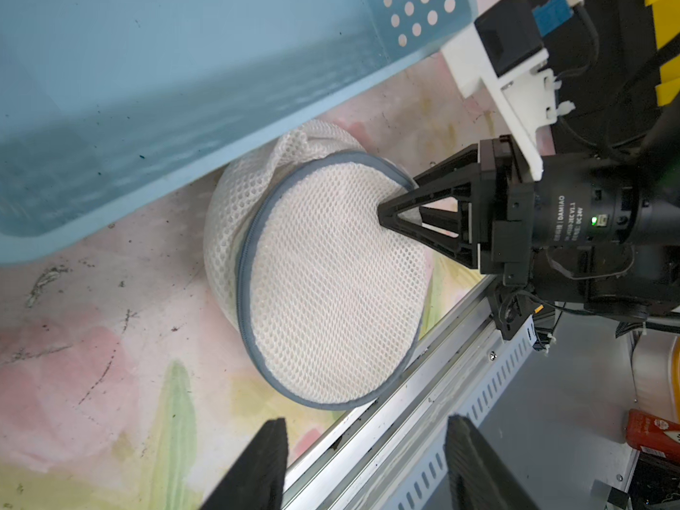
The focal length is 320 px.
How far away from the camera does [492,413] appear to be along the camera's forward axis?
36.9 cm

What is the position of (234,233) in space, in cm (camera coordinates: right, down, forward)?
(-5.6, -1.1, 18.0)

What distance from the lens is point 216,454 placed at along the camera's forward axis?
0.693ft

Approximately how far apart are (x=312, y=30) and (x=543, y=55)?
0.167 m

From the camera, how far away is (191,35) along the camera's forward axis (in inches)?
8.05

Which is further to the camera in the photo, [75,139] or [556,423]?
[556,423]

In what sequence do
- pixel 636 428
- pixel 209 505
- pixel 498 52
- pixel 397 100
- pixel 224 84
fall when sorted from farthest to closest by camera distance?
pixel 636 428 > pixel 397 100 > pixel 224 84 > pixel 498 52 > pixel 209 505

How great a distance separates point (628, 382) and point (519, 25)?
782 millimetres

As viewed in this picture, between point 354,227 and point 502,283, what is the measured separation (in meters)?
0.244

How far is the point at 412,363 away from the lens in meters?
0.307

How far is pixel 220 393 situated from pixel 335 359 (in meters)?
0.075

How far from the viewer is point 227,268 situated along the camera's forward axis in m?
0.181

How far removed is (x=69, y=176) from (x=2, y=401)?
0.103 m

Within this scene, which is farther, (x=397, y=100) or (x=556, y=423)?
(x=556, y=423)

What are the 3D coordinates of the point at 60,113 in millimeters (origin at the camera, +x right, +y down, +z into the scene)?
(-137, -65, 173)

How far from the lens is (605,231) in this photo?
0.588 ft

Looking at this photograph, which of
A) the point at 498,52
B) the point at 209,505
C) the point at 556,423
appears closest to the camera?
the point at 209,505

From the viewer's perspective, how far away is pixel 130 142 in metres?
0.188

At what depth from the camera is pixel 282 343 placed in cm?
18.9

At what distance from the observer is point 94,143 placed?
18.0 cm

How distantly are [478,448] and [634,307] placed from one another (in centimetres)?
31.3

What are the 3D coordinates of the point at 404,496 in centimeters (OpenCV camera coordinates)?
(6.1, 20.7, 29.4)

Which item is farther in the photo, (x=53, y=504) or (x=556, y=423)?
(x=556, y=423)
